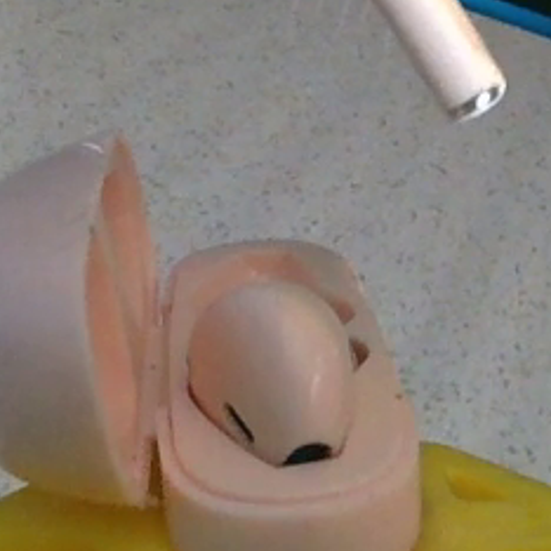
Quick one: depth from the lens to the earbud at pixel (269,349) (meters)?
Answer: 0.068 meters
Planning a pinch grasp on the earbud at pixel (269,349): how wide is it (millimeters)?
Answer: 13 millimeters
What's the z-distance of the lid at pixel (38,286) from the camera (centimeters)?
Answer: 6.3 centimeters
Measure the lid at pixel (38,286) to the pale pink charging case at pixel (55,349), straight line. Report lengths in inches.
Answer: 0.2 inches
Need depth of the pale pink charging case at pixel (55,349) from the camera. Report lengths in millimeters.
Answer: 61 millimeters
